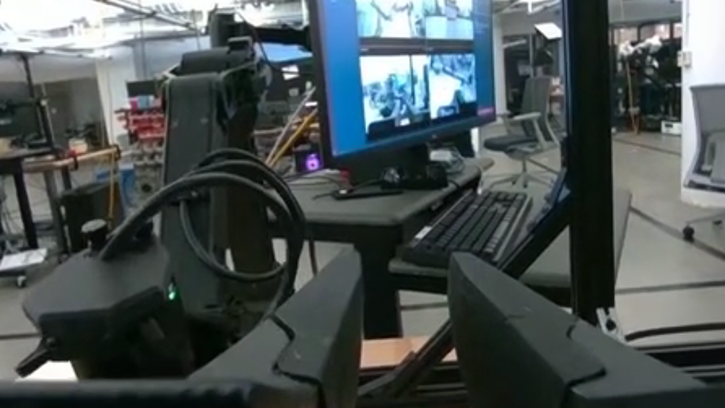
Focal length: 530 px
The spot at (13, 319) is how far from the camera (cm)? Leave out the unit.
314.6
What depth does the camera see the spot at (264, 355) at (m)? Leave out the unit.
0.065
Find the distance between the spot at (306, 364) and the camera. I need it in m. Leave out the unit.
0.063
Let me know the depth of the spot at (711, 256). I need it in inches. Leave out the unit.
127.7
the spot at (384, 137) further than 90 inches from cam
no
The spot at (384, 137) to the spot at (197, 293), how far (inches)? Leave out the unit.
27.4
